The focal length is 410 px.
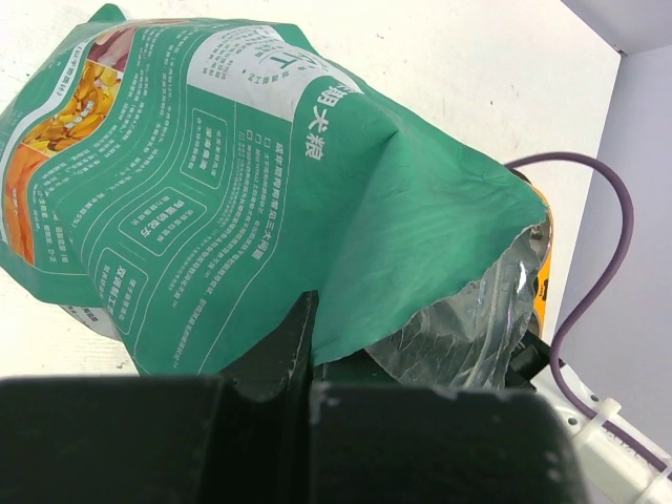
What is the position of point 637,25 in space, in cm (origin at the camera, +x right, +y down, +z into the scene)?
(52.5, -39.9, 70.6)

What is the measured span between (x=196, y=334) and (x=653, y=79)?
37.53 inches

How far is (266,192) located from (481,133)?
1.811 ft

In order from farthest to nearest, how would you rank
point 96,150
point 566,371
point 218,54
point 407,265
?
point 566,371, point 96,150, point 218,54, point 407,265

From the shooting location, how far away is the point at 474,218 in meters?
0.120

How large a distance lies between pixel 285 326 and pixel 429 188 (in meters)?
0.057

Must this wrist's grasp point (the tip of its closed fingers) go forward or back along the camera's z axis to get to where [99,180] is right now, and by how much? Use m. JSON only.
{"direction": "forward", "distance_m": 0.038}

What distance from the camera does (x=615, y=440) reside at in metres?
0.351

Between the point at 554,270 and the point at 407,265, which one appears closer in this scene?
the point at 407,265

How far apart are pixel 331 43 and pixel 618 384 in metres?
0.746

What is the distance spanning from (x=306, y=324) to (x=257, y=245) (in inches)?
2.00

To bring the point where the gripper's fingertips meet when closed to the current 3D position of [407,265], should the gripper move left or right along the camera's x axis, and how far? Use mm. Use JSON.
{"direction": "right", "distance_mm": 24}

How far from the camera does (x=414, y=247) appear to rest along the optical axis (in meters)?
0.108

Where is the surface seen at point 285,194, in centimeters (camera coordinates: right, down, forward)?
(-1.7, -2.2, 14.7)

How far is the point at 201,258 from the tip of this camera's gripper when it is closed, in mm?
50

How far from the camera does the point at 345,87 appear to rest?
0.140 meters

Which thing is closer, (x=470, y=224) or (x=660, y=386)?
(x=470, y=224)

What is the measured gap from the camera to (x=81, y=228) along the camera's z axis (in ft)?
0.603

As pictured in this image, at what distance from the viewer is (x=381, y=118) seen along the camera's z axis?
0.421 ft

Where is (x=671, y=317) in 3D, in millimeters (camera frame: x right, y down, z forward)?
(566, 102, 684)

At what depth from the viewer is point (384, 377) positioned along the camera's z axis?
8.1 cm

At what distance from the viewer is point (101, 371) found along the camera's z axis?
40.1 cm

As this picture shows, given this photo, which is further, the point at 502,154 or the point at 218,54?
the point at 502,154

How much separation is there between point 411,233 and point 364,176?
30 mm

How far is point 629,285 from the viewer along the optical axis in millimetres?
739

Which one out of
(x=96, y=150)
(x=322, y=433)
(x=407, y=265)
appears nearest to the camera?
(x=322, y=433)

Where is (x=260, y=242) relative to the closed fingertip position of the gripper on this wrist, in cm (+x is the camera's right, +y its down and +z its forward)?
(-2.1, -2.2, 0.1)
